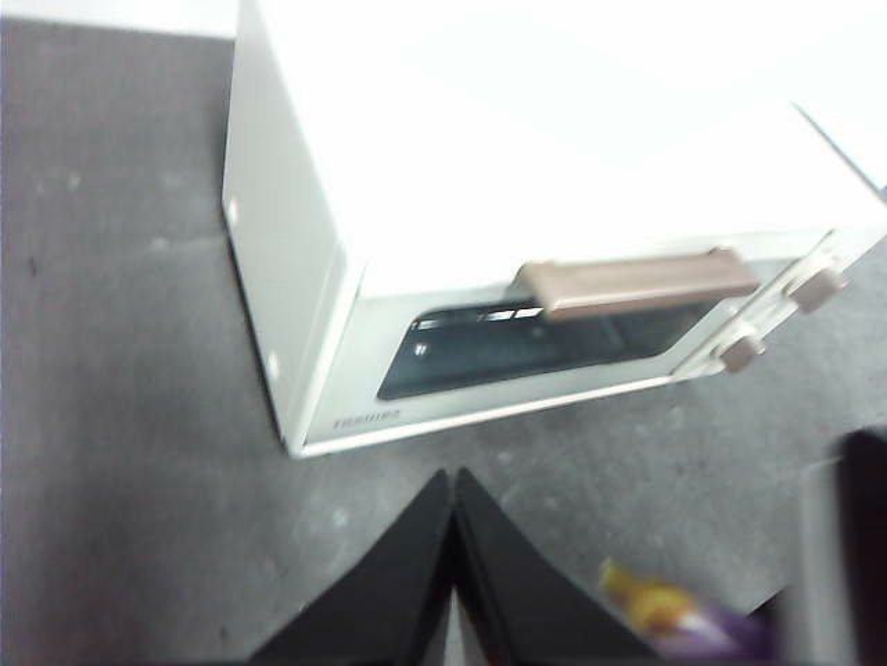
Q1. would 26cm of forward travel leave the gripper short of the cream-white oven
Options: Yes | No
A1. No

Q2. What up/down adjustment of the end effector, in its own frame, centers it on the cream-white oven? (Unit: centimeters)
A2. up: 1.9cm

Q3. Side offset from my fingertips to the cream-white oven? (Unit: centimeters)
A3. right: 0.8cm

